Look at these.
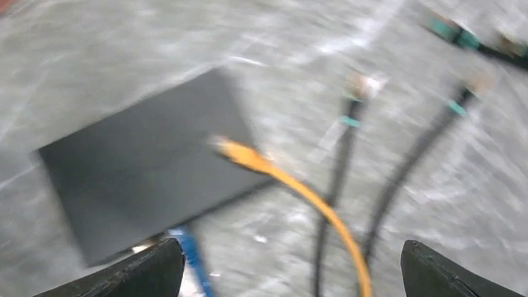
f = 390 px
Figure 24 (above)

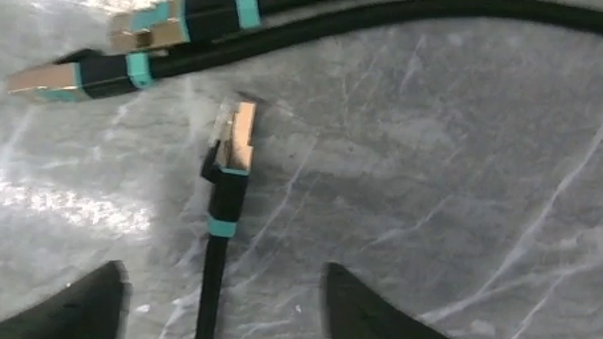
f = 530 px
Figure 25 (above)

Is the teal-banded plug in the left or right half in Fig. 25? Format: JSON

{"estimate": "left"}

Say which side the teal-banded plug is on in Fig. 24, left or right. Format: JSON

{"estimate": "right"}

